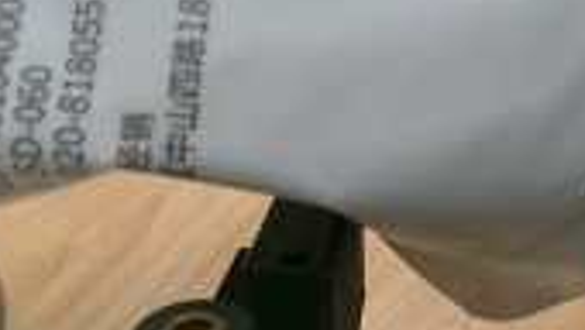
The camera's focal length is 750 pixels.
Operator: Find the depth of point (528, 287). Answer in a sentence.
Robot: Point (528, 287) is at a depth of 8.0 centimetres.
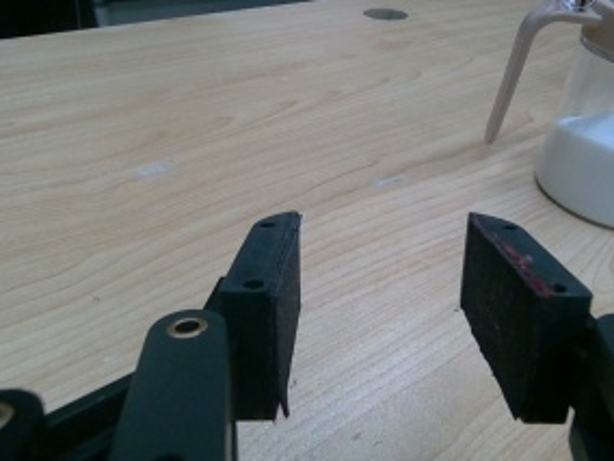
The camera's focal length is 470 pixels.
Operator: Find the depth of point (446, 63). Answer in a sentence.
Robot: Point (446, 63) is at a depth of 39.0 centimetres.
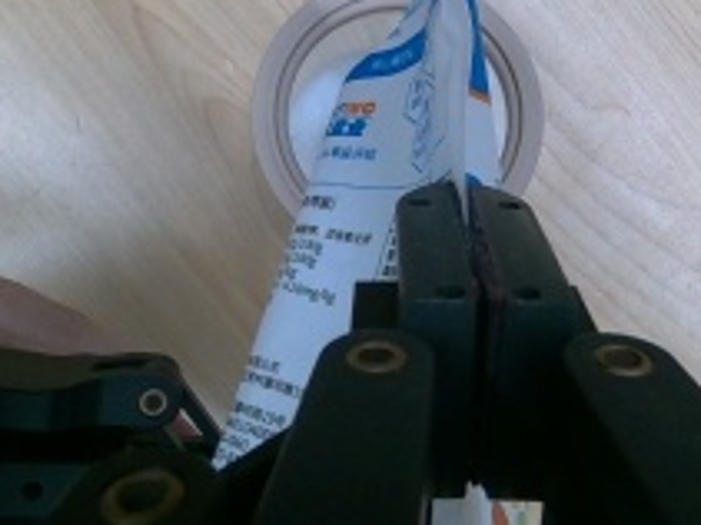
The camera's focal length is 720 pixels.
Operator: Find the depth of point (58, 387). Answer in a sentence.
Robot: Point (58, 387) is at a depth of 11.6 centimetres.
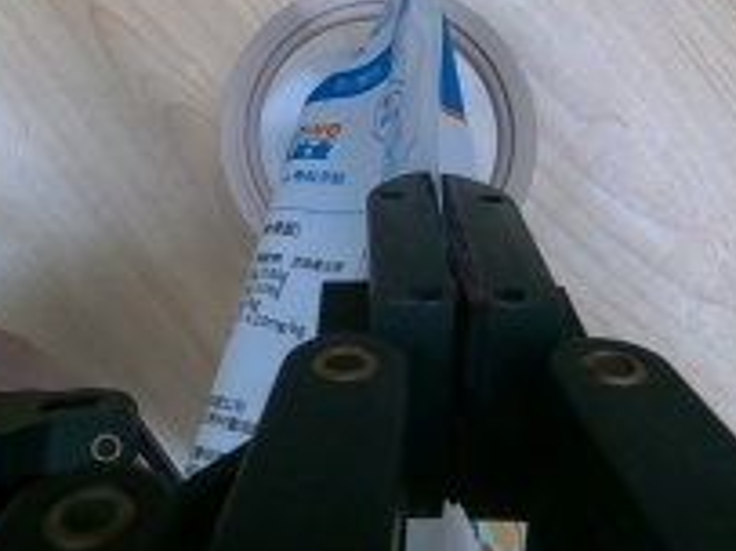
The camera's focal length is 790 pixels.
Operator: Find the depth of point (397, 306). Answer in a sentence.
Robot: Point (397, 306) is at a depth of 8.3 centimetres.
